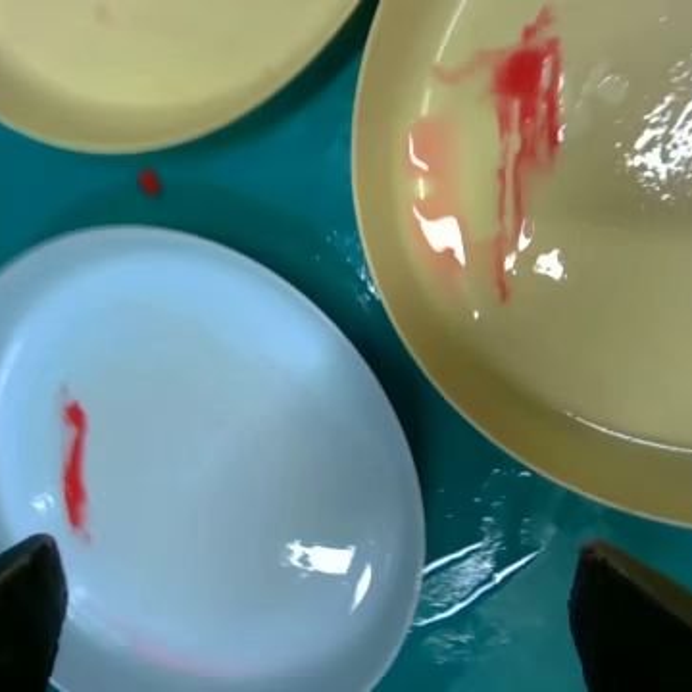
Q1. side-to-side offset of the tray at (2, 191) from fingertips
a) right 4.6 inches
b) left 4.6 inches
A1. b

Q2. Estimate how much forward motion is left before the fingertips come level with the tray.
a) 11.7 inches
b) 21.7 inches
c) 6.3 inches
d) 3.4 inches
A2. c

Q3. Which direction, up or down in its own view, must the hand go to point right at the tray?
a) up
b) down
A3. a

